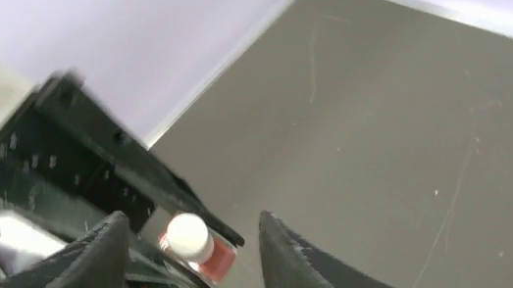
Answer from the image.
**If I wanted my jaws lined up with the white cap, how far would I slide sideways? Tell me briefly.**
Roughly 0.002 metres to the left.

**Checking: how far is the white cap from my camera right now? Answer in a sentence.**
The camera is 0.163 metres from the white cap.

